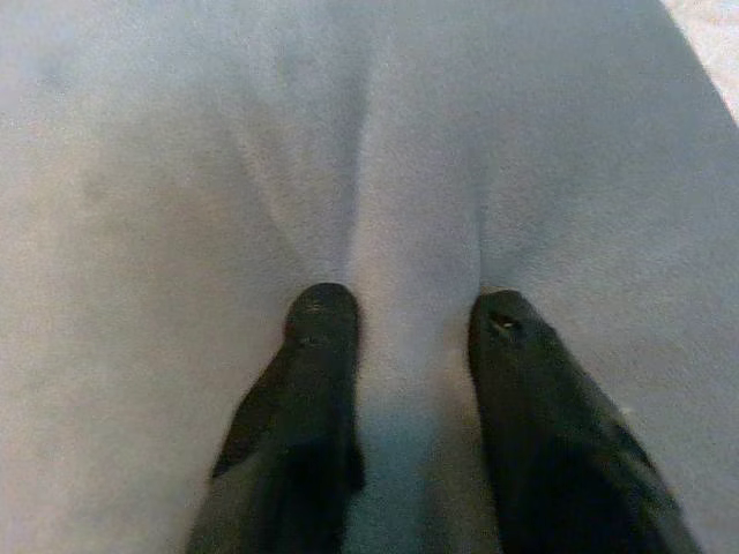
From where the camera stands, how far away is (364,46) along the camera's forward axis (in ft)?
0.356

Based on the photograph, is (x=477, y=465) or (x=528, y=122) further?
(x=528, y=122)

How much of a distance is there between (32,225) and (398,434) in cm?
8.5

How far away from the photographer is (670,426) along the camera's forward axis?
88mm

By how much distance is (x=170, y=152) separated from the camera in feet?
0.338

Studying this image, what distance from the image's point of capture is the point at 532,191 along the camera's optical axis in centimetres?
10.3

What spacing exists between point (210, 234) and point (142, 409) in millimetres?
36

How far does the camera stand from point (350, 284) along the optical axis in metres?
0.097

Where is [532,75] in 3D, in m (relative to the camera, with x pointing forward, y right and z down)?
(0.110, 0.037, -0.048)

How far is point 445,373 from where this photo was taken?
0.293 ft

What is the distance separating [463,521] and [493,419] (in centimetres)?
1.7

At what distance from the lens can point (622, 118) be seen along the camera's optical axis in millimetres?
109

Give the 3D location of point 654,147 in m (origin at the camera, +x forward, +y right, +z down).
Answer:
(0.108, 0.063, -0.030)

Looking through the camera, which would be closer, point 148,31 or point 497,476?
point 497,476

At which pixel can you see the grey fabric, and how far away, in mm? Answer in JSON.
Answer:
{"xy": [410, 232], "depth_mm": 98}

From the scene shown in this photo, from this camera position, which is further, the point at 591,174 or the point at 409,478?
the point at 591,174

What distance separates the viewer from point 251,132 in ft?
0.342

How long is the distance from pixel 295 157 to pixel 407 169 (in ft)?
0.080
